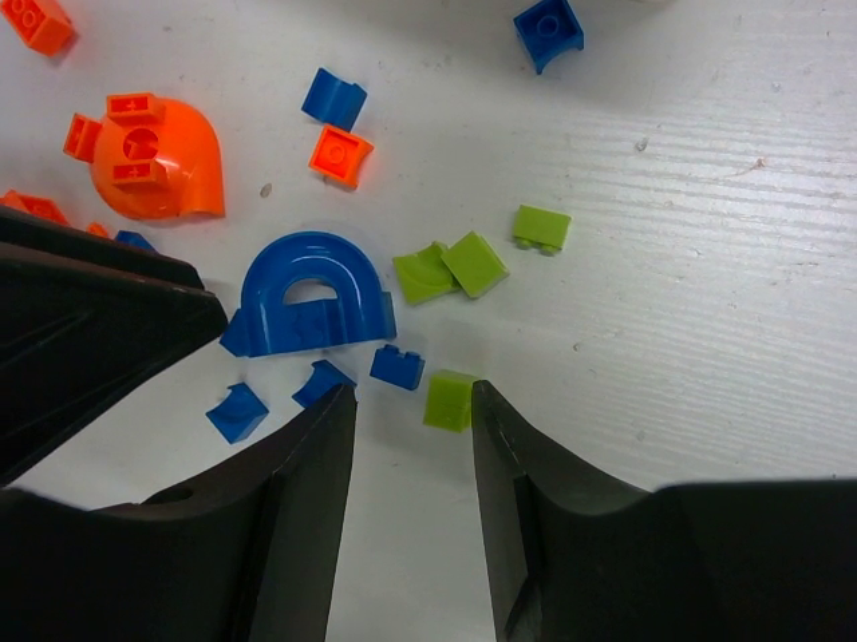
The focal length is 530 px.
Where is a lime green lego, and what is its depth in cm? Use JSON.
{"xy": [472, 260], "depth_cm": 16.1}
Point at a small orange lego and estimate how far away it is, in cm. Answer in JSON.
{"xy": [340, 153], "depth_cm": 17.8}
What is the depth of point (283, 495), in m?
0.077
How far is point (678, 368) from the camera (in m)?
0.159
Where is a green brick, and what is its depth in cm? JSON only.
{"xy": [540, 228], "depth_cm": 16.1}
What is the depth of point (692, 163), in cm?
15.5
